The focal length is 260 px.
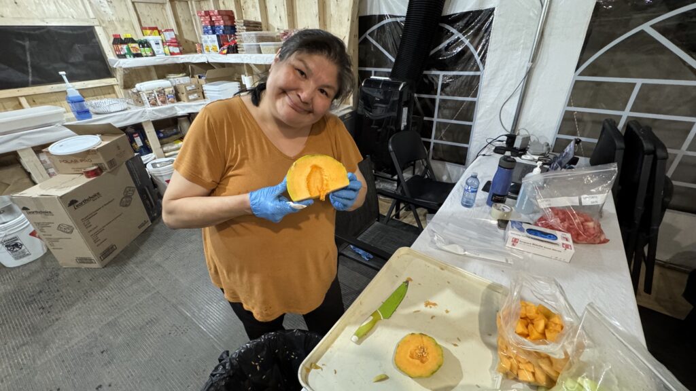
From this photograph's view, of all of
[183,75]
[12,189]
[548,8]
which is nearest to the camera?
[548,8]

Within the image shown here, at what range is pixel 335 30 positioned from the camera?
9.00ft

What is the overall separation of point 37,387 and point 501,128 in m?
3.74

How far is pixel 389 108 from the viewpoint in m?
2.47

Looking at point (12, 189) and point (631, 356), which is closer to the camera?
point (631, 356)

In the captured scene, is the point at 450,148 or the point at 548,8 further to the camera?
the point at 450,148

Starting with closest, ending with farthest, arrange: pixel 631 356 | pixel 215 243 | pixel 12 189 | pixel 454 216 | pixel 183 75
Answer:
1. pixel 631 356
2. pixel 215 243
3. pixel 454 216
4. pixel 12 189
5. pixel 183 75

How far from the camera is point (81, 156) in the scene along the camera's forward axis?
2.13 meters

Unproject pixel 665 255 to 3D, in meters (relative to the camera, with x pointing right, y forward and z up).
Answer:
(2.67, 2.20, -0.51)

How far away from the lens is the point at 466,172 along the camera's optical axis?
1.98m

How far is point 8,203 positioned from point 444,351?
3.44m

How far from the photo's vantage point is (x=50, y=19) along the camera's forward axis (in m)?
2.36

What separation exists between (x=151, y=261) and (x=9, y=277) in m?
1.02

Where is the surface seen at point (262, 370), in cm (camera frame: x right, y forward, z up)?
(-33, 100, -67)

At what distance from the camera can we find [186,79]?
2.99 m

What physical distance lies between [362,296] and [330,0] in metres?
2.94

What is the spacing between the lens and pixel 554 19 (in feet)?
6.53

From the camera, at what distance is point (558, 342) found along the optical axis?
24.1 inches

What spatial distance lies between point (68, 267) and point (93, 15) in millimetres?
2436

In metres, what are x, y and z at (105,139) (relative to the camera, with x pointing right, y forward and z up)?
(-2.12, 2.29, 0.49)

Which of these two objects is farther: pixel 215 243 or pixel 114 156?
pixel 114 156

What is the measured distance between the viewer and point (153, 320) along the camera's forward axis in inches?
69.6

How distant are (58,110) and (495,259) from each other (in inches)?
135
